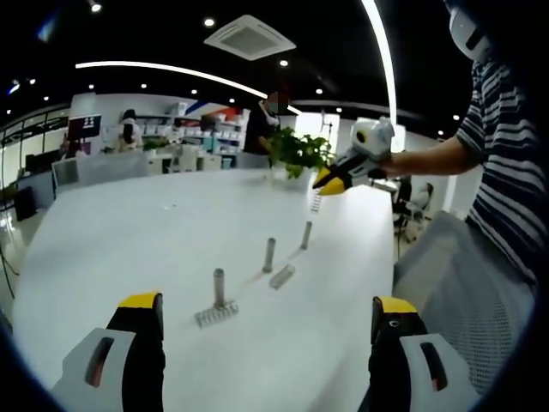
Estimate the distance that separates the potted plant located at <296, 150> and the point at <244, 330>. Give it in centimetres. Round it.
85 centimetres.
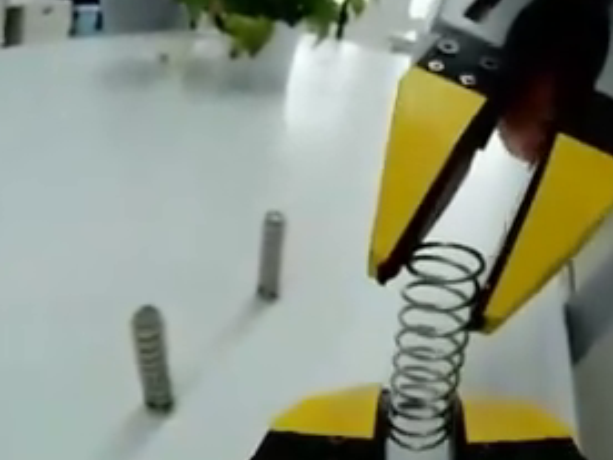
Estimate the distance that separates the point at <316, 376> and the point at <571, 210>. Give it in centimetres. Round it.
19 centimetres.
